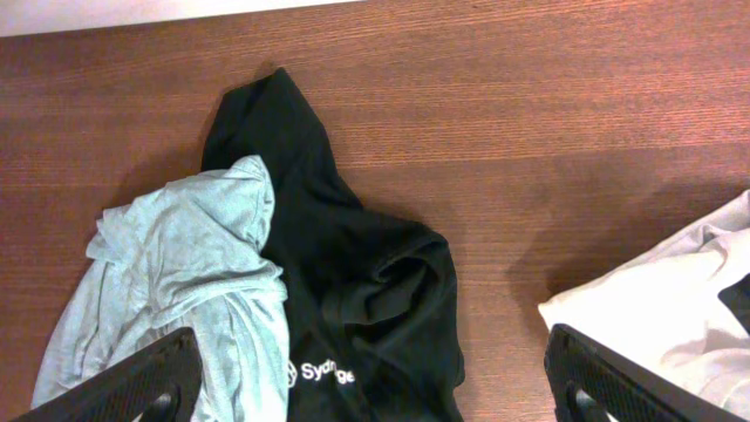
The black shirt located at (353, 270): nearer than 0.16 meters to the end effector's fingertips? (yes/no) no
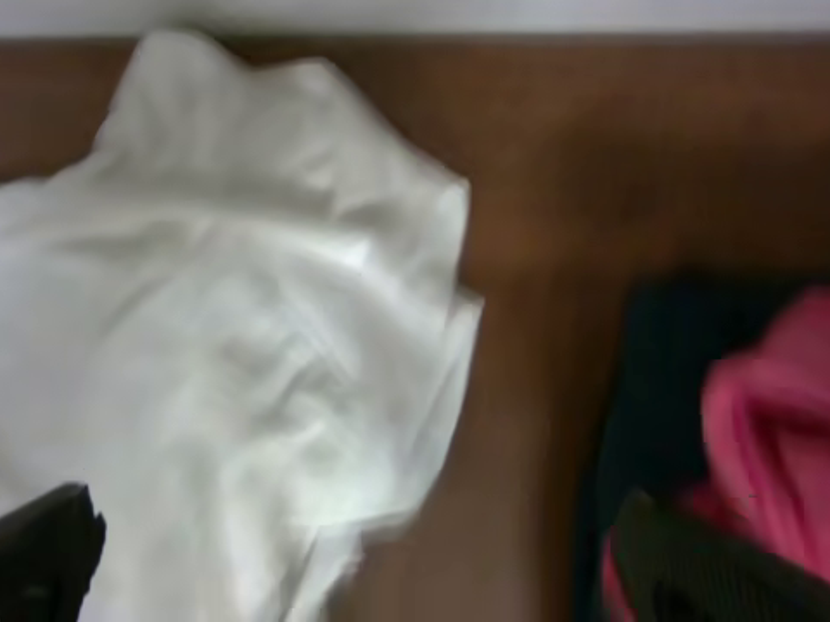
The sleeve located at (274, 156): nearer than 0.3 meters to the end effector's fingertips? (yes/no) yes
